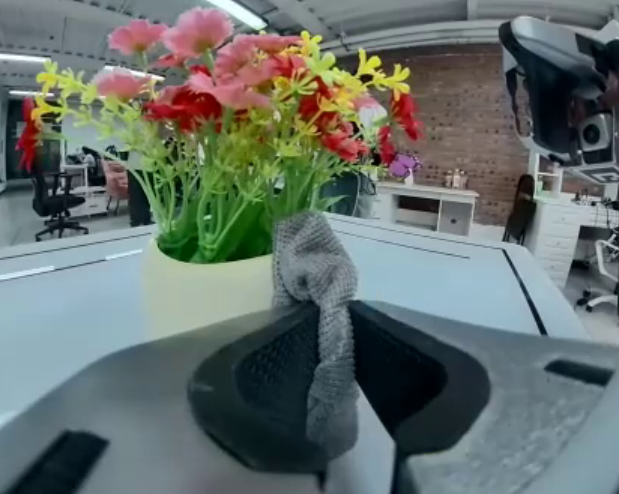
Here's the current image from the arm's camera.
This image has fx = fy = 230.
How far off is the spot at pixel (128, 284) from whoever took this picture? approx. 21.5 centimeters
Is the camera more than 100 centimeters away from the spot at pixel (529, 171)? yes
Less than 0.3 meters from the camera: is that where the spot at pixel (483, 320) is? yes
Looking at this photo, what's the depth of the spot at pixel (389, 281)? approx. 25.9 centimeters
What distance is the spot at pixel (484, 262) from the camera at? approx. 29.5 centimeters
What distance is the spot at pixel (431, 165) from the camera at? approx. 241.7 centimeters
